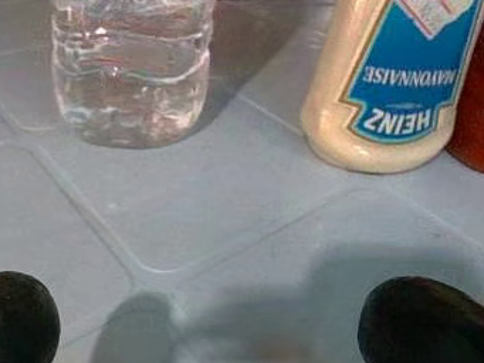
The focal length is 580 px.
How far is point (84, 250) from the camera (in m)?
0.180
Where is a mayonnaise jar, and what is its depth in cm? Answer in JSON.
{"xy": [409, 50], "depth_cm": 19.3}
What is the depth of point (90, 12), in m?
0.198
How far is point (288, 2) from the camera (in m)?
0.412
